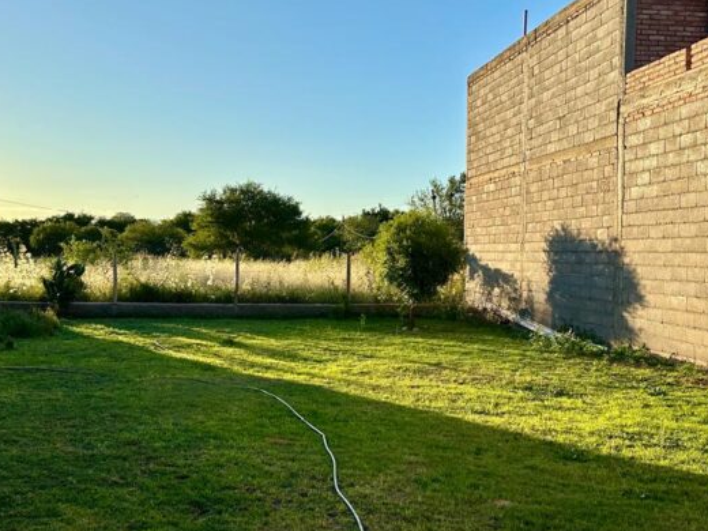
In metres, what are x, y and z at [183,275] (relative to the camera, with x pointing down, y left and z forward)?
(0.24, 3.98, 16.33)

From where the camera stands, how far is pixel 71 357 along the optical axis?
29.3 ft

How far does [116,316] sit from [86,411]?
943 centimetres

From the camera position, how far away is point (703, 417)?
20.6 ft

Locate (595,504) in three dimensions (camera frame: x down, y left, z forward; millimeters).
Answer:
(1303, -1313, 3959)

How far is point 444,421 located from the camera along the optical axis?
19.2 feet

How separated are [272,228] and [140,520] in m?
32.6

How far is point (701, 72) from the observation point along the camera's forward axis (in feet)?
29.2

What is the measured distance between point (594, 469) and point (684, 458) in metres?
0.76

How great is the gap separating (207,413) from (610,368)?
5485 mm

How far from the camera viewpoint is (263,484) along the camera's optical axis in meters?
4.10

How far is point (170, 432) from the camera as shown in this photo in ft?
16.9

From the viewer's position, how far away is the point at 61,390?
6.67 metres

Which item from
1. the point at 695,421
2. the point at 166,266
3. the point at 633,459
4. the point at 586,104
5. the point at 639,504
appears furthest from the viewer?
the point at 166,266

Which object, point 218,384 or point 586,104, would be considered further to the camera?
point 586,104

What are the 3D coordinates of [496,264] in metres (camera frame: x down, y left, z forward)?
(-0.02, -2.89, 14.69)

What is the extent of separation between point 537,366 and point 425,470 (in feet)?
16.4

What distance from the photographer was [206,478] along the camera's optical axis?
4159 millimetres

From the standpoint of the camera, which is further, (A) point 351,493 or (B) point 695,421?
(B) point 695,421

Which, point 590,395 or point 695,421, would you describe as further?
point 590,395

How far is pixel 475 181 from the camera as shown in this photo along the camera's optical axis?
1620cm

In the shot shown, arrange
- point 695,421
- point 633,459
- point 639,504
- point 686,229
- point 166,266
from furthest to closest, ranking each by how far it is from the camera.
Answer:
point 166,266 → point 686,229 → point 695,421 → point 633,459 → point 639,504

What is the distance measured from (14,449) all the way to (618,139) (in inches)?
359
